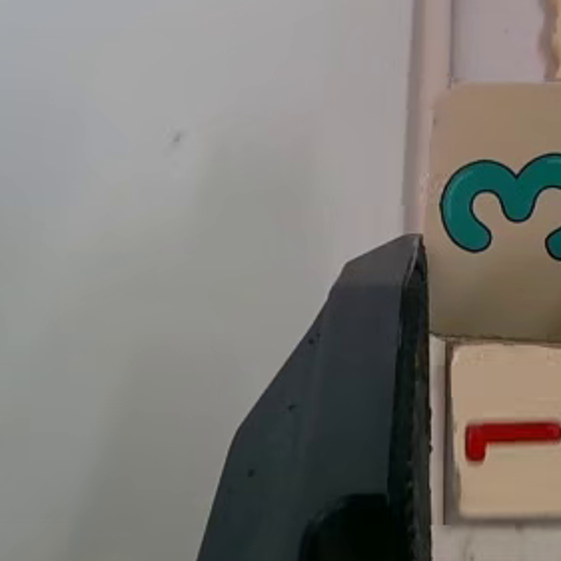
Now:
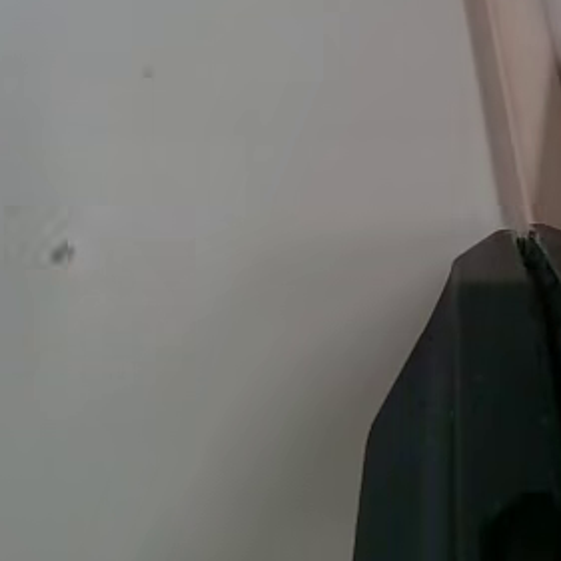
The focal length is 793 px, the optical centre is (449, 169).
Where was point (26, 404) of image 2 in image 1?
[147, 213]
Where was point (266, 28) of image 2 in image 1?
[298, 49]
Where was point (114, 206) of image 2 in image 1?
[204, 127]
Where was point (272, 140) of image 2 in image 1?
[290, 106]
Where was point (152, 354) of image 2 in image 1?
[212, 199]
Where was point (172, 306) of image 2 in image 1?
[225, 178]
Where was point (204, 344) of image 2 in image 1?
[238, 198]
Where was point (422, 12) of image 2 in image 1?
[384, 50]
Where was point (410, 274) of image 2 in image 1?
[349, 180]
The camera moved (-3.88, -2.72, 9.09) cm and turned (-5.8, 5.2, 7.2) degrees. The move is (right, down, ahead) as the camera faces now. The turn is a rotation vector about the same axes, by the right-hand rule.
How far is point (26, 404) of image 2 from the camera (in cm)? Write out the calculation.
In image 1: (147, 213)
Lens distortion: small
Without the rotation = (147, 213) rotated by (5.8, -5.2, -7.2) degrees = (66, 177)
Parallax in y = 177 - 404 = -227 px
Pixels from centre = 177 - 169 = 8 px
Depth = (focal length · move down - pixels from centre · move ahead) / parallax = (793 · (-2.72) - 8 · 9.09) / (-227) = (-2156.96 - 72.72) / (-227) = -2229.68 / (-227) = 9.8 cm
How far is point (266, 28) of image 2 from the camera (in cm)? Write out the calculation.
In image 1: (298, 49)
Lens distortion: small
Without the rotation = (298, 49) rotated by (5.8, -5.2, -7.2) degrees = (198, -13)
Parallax in x = 198 - 266 = -68 px
Pixels from centre = 198 - 449 = -251 px
Depth = (focal length · move right - pixels from centre · move ahead) / parallax = (793 · (-3.88) - (-251) · 9.09) / (-68) = (-3076.84 - (-2281.59)) / (-68) = -795.25 / (-68) = 11.7 cm
